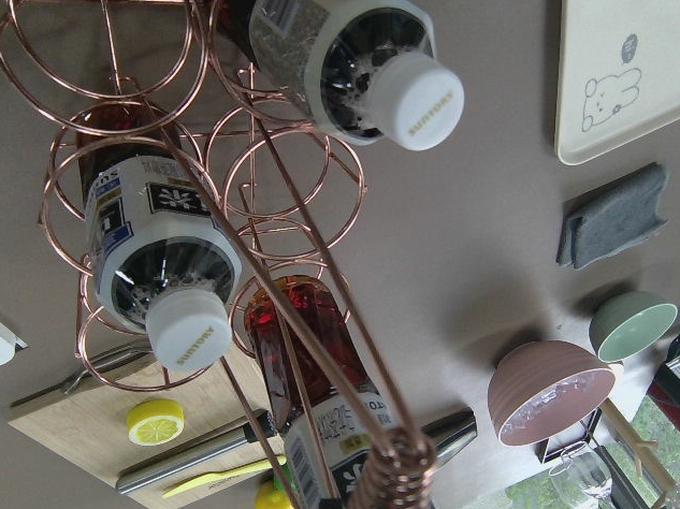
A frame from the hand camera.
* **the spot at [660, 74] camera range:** 488mm
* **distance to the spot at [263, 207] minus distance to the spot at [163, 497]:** -239mm
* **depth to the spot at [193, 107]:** 364mm
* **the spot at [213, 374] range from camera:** 550mm
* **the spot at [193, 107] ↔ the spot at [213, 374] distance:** 305mm
